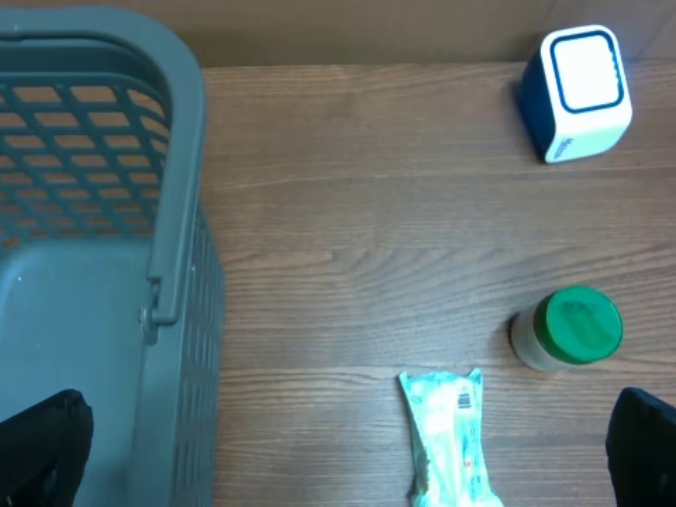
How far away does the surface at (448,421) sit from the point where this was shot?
41.4 cm.

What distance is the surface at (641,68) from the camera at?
58.6 cm.

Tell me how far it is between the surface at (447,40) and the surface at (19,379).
59.8 cm.

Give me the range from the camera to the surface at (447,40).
55.8 cm.

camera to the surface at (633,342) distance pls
46.6 cm.

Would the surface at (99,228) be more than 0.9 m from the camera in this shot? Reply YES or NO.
NO.

